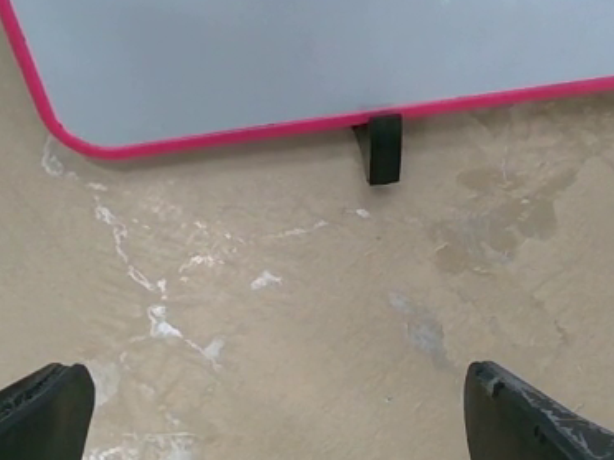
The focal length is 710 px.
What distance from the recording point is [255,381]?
0.999 ft

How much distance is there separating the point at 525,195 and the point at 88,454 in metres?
0.222

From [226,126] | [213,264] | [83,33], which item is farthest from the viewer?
[213,264]

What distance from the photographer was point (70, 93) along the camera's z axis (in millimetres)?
275

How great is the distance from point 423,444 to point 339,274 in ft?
0.269

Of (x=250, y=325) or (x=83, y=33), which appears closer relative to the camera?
(x=83, y=33)

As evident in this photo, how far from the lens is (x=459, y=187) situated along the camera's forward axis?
1.035 ft

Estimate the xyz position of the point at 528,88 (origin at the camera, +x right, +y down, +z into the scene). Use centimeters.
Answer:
(9.0, -5.7, 28.8)

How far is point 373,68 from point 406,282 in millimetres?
93

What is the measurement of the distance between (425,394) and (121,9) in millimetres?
197

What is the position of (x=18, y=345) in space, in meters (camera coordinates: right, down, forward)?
(-0.124, 0.050, 0.304)

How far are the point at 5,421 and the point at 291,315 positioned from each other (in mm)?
207

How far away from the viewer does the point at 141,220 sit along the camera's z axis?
1.020 ft

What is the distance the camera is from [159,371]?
304 millimetres

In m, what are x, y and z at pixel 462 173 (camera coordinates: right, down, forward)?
(0.069, -0.025, 0.316)

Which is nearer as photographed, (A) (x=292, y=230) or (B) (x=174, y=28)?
(B) (x=174, y=28)

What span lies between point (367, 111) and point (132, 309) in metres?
0.130

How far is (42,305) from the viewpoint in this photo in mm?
306

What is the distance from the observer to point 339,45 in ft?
0.890

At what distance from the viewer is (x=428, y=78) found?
28.2cm

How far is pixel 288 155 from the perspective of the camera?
0.315 metres

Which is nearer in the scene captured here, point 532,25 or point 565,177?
point 532,25

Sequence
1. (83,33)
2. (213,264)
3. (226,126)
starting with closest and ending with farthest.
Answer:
(83,33)
(226,126)
(213,264)
